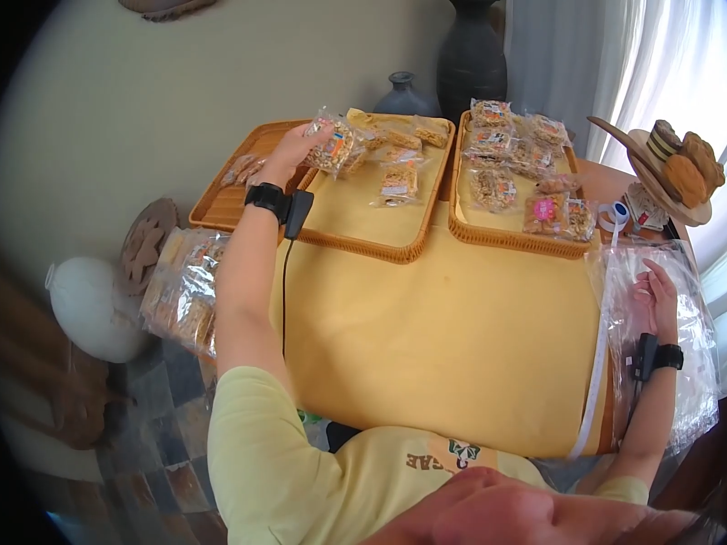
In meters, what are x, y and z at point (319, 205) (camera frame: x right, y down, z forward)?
(-0.085, -0.125, 0.511)

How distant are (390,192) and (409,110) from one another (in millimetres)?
990

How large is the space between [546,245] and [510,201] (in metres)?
0.10

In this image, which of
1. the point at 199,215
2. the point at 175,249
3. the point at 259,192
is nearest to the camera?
the point at 259,192

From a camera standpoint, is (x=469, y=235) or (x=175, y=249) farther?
(x=175, y=249)

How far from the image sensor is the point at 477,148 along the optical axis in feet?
1.42

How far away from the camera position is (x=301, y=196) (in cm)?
37.2

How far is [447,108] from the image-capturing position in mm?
1249

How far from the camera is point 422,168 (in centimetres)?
48.7

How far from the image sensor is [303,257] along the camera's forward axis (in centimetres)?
47.1

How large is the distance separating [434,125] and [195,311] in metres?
0.56

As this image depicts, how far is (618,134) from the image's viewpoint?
272 mm

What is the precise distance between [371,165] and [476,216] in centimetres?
22.7

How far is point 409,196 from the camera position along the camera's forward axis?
0.44 meters

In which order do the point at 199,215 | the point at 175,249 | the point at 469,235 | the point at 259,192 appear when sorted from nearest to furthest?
the point at 259,192, the point at 469,235, the point at 175,249, the point at 199,215

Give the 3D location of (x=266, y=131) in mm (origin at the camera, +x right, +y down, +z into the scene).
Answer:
(-273, -378, 658)

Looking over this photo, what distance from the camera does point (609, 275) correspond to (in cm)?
30.7

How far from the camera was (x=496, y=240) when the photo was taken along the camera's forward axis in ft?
1.26

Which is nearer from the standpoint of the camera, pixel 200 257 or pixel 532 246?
pixel 532 246

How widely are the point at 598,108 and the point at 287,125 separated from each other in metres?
1.31

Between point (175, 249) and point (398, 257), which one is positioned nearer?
point (398, 257)

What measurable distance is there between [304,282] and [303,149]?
0.20 m

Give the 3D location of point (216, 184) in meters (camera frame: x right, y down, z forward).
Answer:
(-0.373, -0.215, 0.601)
